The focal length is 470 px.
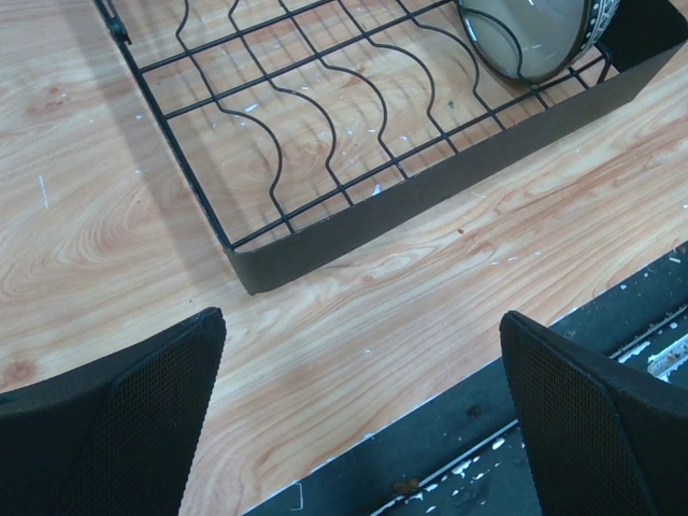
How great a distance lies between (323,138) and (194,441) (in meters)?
0.21

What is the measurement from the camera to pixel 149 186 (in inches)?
11.03

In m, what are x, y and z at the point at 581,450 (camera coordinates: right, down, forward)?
(0.048, 0.039, 0.092)

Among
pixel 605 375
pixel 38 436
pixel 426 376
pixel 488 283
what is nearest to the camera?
pixel 38 436

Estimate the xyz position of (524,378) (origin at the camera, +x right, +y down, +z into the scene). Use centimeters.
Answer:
(4.9, 3.3, 12.5)

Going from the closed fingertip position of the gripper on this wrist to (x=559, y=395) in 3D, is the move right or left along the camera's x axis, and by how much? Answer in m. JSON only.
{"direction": "right", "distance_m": 0.044}

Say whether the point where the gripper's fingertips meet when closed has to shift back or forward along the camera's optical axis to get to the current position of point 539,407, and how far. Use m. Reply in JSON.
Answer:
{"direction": "back", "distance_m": 0.035}

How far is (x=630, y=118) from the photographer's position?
31.5 cm

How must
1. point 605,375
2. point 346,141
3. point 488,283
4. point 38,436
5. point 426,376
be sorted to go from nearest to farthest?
1. point 38,436
2. point 605,375
3. point 426,376
4. point 488,283
5. point 346,141

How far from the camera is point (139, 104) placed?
30.1 centimetres

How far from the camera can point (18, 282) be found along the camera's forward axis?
10.10 inches

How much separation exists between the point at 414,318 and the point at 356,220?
0.07 meters

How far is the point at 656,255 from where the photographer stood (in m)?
0.28

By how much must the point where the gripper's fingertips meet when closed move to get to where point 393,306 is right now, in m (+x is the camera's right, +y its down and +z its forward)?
(0.023, 0.007, 0.111)

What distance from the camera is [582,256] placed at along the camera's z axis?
0.28 metres

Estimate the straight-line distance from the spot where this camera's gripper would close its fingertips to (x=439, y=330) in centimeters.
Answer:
11.9

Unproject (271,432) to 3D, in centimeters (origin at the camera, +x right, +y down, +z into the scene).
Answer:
(-3.6, 8.8, 23.4)

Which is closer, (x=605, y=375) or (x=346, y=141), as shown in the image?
(x=605, y=375)

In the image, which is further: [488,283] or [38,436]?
[488,283]

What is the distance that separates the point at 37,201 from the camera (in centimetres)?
27.4

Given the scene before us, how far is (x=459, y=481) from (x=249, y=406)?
0.368 feet

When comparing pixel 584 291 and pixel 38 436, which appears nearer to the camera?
pixel 38 436

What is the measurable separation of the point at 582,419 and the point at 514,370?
0.136ft

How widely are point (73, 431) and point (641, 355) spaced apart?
28.1 cm

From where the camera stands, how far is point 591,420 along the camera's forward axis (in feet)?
0.29

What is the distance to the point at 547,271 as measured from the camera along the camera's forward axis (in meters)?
0.27

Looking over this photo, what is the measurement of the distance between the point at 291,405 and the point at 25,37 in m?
0.30
